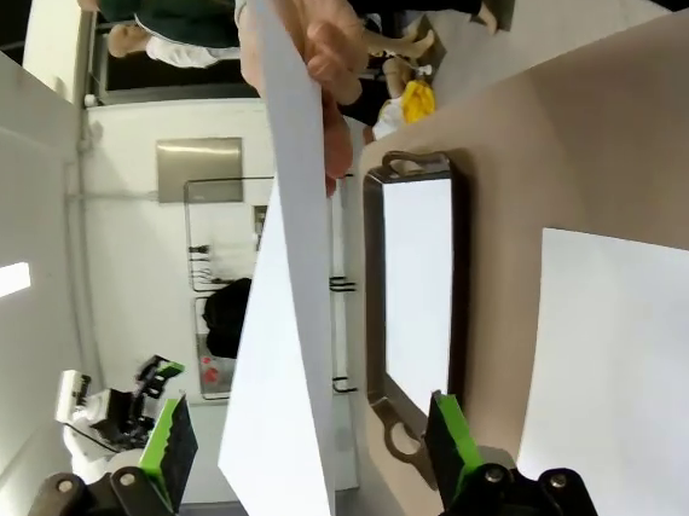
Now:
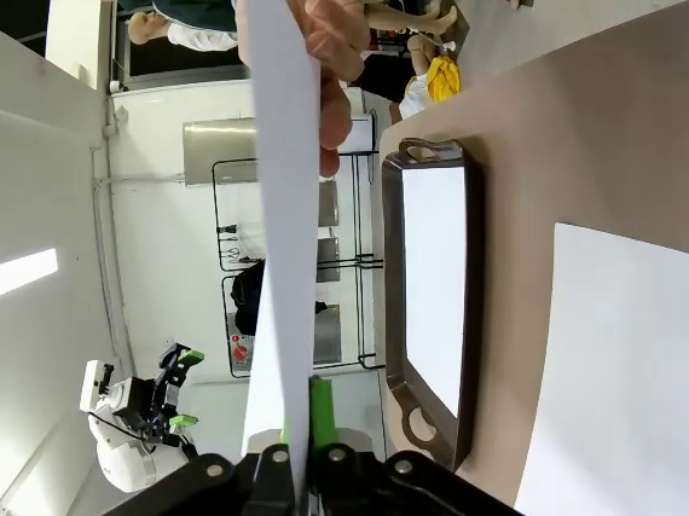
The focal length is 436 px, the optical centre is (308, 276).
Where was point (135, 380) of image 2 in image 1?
[114, 391]
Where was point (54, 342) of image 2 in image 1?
[25, 359]
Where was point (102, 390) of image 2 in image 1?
[79, 402]
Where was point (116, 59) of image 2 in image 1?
[93, 73]
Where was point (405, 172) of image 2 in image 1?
[386, 186]
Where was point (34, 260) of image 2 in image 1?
[7, 273]
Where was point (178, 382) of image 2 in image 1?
[156, 395]
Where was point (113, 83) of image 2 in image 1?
[88, 97]
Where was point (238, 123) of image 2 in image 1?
[212, 143]
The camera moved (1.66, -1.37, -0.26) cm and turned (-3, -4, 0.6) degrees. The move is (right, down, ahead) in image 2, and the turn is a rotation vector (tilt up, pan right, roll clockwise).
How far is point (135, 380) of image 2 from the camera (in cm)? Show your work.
Match in image 1: (114, 391)
Lens distortion: too large to triangulate
Depth ~ 59.6 cm
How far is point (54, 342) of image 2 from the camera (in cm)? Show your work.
Match in image 1: (25, 359)
Lens distortion: too large to triangulate
Depth ~ 281.4 cm
